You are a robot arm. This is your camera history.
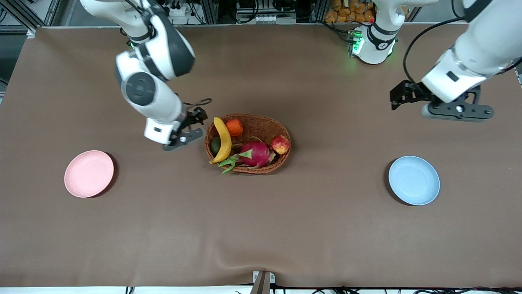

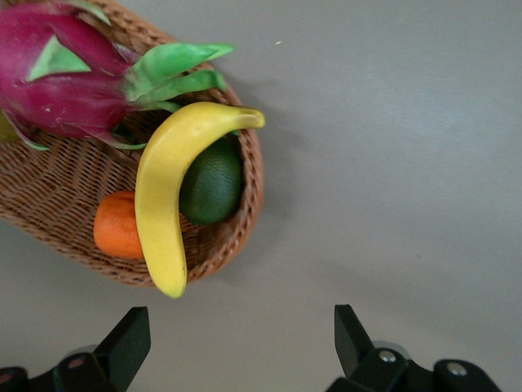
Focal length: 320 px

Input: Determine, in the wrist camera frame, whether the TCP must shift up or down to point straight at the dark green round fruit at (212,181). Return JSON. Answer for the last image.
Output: {"estimate": "up"}
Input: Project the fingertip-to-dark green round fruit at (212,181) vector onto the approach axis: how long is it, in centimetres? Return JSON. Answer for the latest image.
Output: {"estimate_cm": 12.9}
